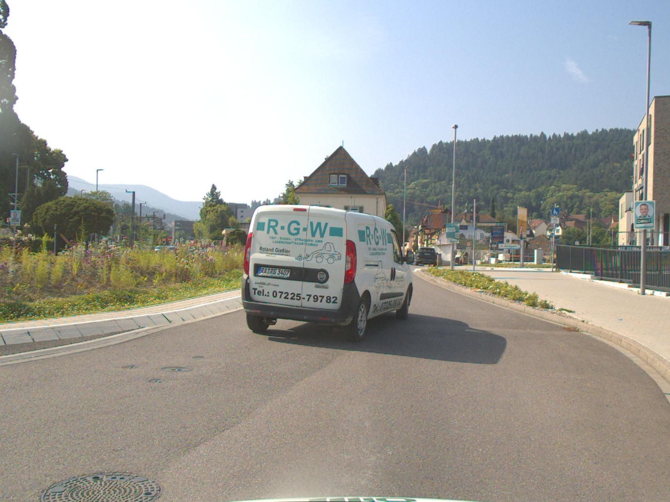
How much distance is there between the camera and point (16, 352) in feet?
26.2

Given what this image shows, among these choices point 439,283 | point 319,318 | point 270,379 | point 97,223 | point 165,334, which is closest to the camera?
point 270,379

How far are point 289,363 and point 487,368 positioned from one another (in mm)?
2382

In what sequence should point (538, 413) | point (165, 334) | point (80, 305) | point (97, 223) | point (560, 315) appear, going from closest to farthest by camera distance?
point (538, 413)
point (165, 334)
point (80, 305)
point (560, 315)
point (97, 223)

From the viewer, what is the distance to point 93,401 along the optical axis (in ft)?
20.0

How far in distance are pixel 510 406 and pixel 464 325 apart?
5.55 meters

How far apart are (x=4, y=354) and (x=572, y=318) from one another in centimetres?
990

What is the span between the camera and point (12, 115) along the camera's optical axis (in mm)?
59769

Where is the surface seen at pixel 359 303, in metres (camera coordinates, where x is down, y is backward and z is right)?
(0.71, -9.55, 0.34)

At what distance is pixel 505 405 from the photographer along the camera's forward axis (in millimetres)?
6385

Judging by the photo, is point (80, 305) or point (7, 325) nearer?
point (7, 325)

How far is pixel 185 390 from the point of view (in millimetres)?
6576

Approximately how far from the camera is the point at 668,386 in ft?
24.9

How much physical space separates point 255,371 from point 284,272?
72.5 inches

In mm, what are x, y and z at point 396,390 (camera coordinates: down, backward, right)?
(1350, -6893, 629)

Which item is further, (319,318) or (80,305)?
(80,305)

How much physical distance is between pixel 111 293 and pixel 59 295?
1106mm

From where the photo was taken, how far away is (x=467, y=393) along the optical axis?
687 centimetres

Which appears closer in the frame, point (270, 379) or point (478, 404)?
point (478, 404)

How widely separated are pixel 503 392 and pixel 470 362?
1521 mm

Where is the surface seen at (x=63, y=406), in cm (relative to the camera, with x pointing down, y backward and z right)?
(130, -591, -238)

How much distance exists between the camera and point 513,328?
12.0m

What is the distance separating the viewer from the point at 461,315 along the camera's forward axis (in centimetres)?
1353
